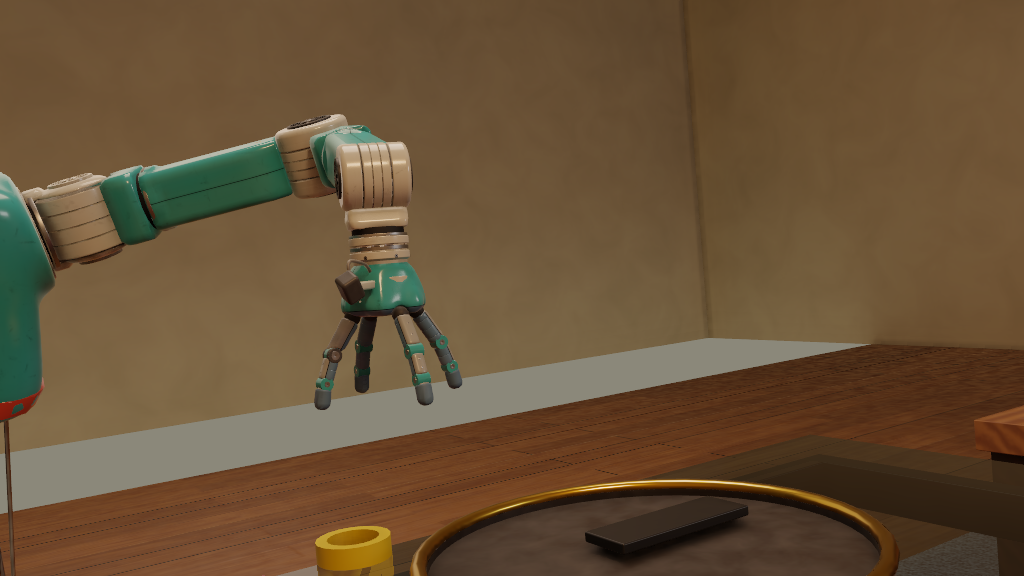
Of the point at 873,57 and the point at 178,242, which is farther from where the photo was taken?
the point at 873,57

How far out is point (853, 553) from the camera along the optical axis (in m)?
0.851

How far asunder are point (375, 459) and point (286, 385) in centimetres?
184.2

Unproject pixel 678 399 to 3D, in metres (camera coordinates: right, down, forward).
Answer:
(0.806, 0.540, 4.484)

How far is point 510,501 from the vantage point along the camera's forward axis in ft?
3.504

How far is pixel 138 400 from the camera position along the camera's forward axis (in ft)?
16.108

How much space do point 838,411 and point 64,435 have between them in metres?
3.746

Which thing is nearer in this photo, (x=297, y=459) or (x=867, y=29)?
(x=297, y=459)

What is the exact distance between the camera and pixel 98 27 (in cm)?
483.5

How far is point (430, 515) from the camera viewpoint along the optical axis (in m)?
2.791

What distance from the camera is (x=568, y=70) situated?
6.494m

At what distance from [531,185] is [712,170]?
155.6cm

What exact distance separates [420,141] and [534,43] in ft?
3.794

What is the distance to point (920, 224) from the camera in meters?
5.604

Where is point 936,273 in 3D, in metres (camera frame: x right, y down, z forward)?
(2.543, -0.087, 5.545)

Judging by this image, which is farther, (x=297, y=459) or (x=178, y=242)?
(x=178, y=242)

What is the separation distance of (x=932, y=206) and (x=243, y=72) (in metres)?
4.108

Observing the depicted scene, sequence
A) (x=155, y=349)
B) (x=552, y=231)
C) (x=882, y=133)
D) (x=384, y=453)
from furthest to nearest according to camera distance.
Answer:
(x=552, y=231), (x=882, y=133), (x=155, y=349), (x=384, y=453)

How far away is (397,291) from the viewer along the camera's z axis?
0.902m

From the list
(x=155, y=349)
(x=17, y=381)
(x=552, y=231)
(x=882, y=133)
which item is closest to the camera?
(x=17, y=381)

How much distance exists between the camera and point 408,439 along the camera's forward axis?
4040 mm

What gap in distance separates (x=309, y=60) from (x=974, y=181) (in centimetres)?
391.4

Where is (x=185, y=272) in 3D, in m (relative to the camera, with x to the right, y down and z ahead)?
(-1.782, -0.085, 5.053)
